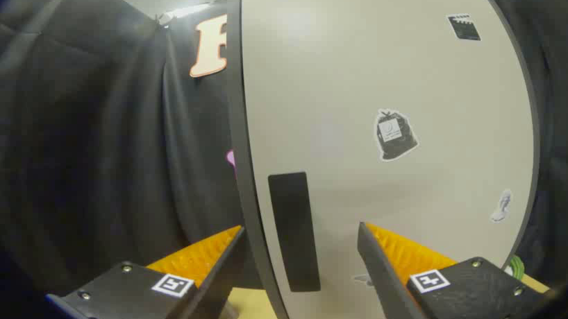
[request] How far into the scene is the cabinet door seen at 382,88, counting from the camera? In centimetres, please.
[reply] 17.6 centimetres.
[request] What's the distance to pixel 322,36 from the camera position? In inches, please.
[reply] It's roughly 7.1 inches from the lens.
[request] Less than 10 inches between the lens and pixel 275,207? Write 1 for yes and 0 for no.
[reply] 1
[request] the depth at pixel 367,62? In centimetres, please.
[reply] Approximately 17.6 centimetres.
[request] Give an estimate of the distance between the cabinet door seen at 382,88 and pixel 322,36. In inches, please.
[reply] Estimated: 3.2 inches.
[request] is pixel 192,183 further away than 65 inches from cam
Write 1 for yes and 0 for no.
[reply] 0
